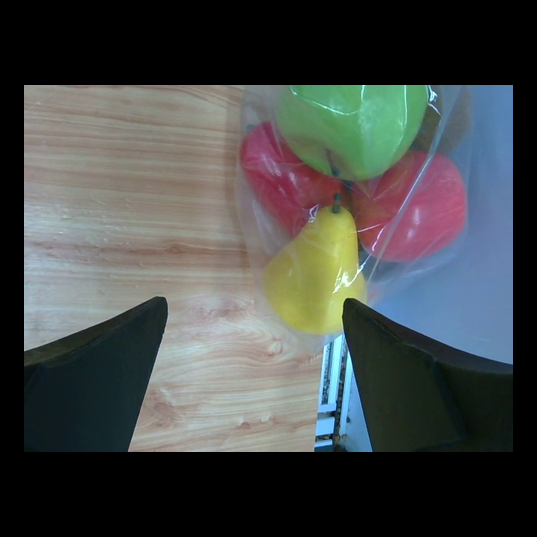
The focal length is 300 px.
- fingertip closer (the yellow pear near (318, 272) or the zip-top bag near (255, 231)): the yellow pear
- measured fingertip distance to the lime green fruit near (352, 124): 10cm
